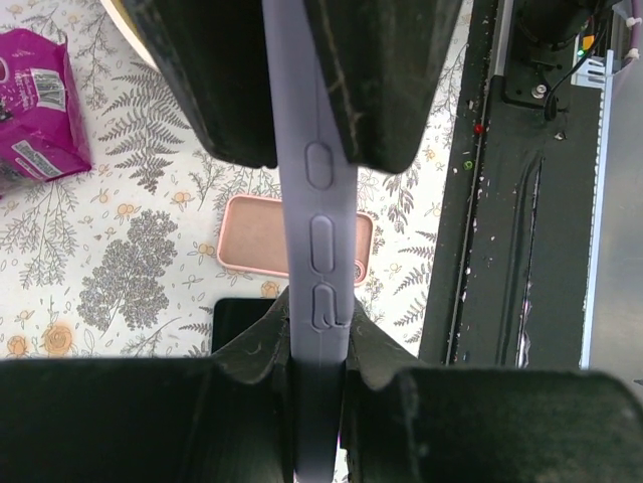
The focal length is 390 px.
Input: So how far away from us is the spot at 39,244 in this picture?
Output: 39.8 cm
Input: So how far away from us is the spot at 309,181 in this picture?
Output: 5.7 cm
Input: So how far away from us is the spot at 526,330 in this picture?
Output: 38.0 cm
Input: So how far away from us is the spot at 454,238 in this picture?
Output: 40.3 cm
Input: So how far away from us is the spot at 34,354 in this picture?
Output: 37.7 cm
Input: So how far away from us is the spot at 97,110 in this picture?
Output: 42.6 cm
